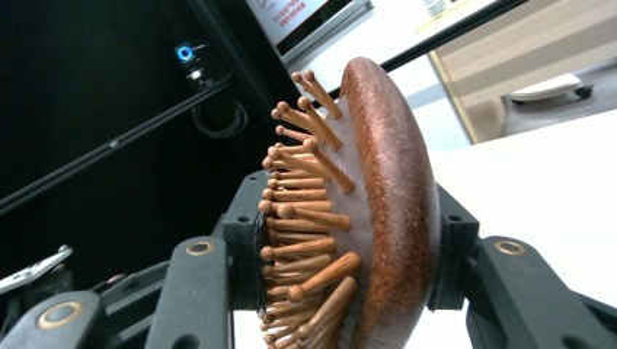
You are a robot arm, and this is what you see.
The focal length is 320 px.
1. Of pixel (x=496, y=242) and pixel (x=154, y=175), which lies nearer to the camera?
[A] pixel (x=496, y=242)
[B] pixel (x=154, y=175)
[A]
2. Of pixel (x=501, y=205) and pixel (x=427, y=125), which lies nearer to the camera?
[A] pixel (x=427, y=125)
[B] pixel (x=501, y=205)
[B]
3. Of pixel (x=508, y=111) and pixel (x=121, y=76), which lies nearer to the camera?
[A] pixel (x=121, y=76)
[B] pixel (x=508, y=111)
[A]
